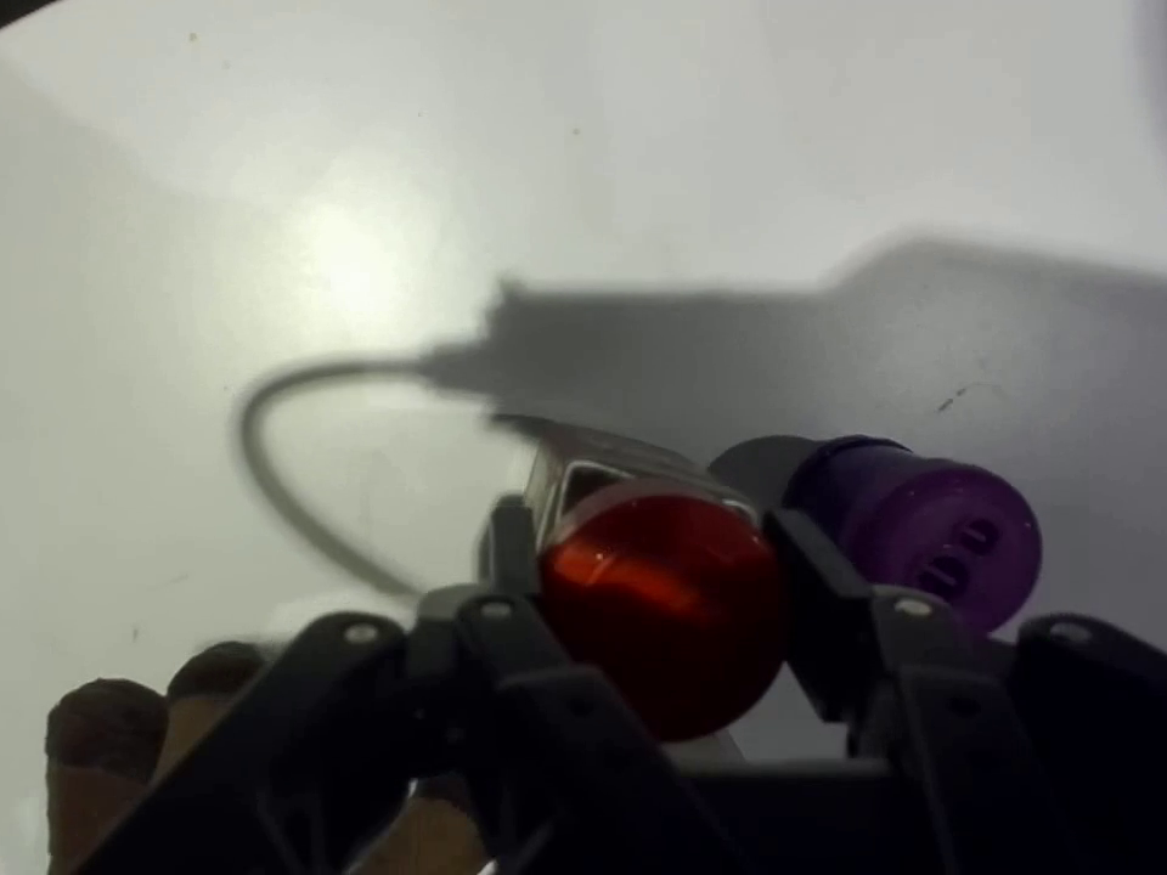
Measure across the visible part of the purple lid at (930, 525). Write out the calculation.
Physical size: about 6.6 cm
Edge pixels: (801, 467), (1038, 575)
Apparent size = sqrt((1038 - 801)^2 + (575 - 467)^2) = 260 px
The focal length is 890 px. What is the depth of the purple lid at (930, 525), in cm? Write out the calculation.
Depth = focal length * physical size / apparent size = 890 * 6.6 / 260 = 22.6 cm
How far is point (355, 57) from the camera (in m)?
0.250
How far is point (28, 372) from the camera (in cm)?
26.2
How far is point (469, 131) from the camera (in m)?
0.253
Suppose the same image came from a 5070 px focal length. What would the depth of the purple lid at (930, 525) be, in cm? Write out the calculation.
Depth = focal length * physical size / apparent size = 5070 * 6.6 / 260 = 128.7 cm
